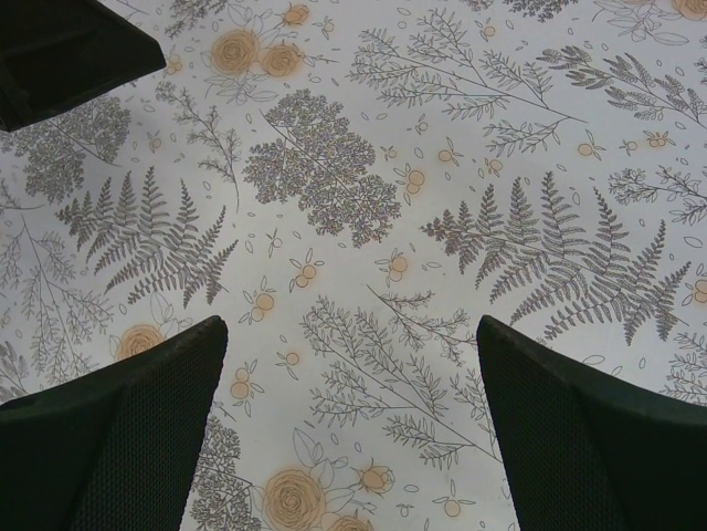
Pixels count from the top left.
the spot at 86,282 depth from viewpoint = 32.5 centimetres.
the spot at 463,425 depth from viewpoint = 26.1 centimetres.
the spot at 608,33 depth from viewpoint = 28.5 centimetres.
the spot at 50,235 depth from viewpoint = 33.8 centimetres.
the spot at 80,250 depth from viewpoint = 33.0 centimetres.
the spot at 359,475 depth from viewpoint = 26.6 centimetres.
measured depth of the spot at 251,469 = 27.9 centimetres.
